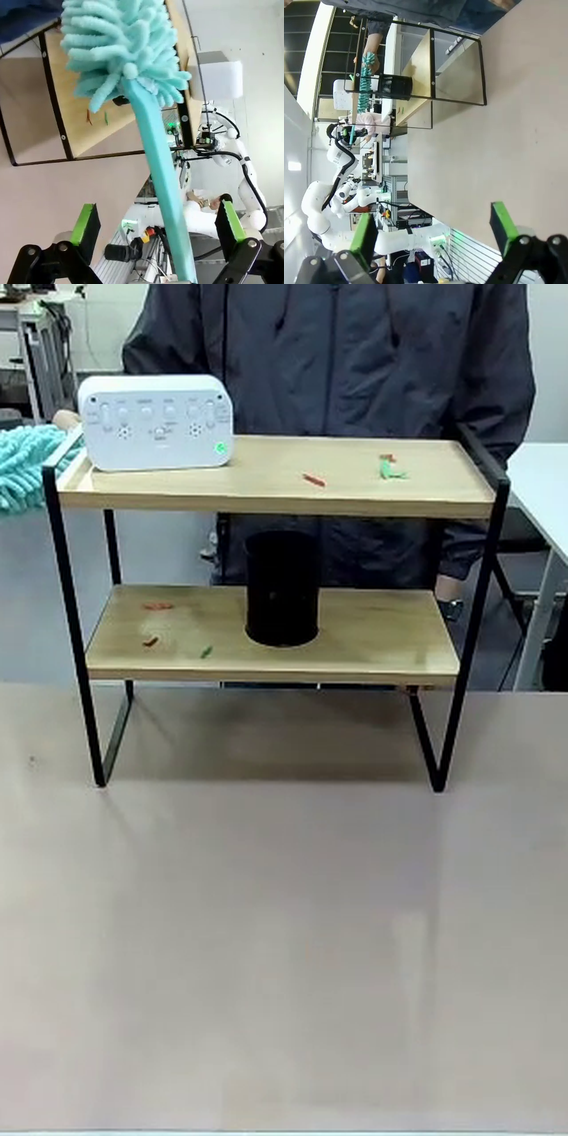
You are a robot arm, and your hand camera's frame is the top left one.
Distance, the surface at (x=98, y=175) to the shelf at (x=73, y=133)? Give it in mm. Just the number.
371
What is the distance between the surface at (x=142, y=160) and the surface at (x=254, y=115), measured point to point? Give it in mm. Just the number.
2898
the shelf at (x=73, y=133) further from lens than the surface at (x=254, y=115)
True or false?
false
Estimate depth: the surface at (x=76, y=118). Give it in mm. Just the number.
332
